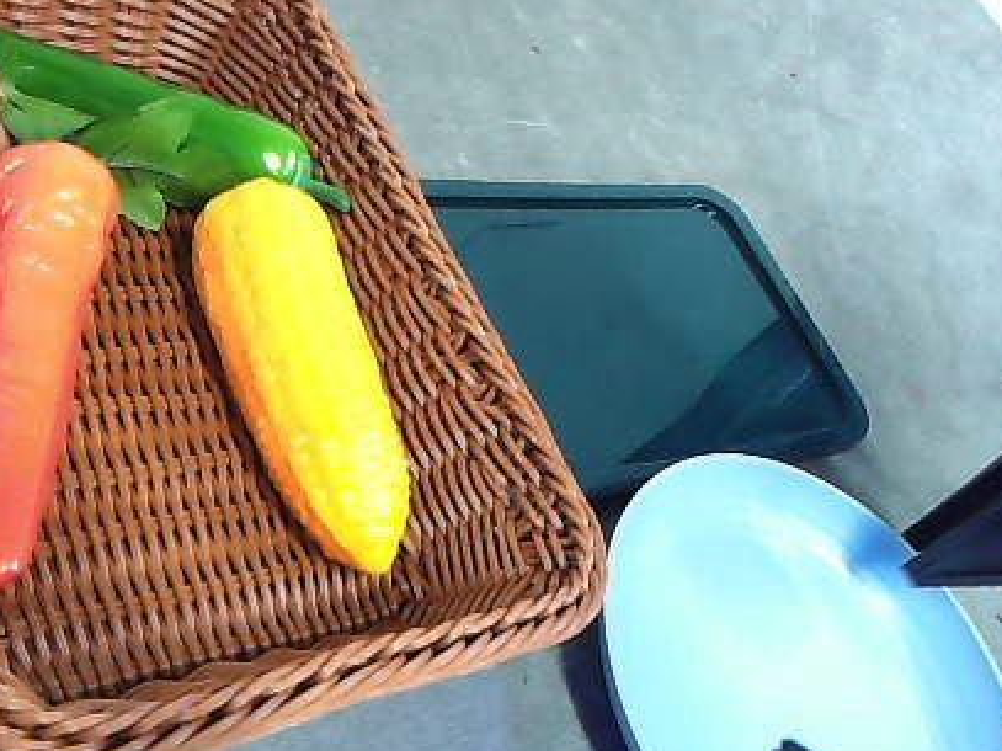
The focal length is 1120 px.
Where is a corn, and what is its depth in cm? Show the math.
Pixel: (276, 296)
Edge pixels: (238, 185), (372, 571)
Size in the image = sqrt((372 - 238)^2 + (571 - 185)^2) = 409 px
Actual size: about 13.7 cm
Distance = focal length * actual size / size in the image = 1120 * 13.7 / 409 = 37.5 cm
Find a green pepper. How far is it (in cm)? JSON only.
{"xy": [178, 148], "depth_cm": 38.7}
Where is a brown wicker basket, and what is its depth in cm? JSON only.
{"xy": [178, 624], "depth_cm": 33.0}
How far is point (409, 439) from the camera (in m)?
0.385
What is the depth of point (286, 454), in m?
0.344
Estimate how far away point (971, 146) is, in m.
0.831
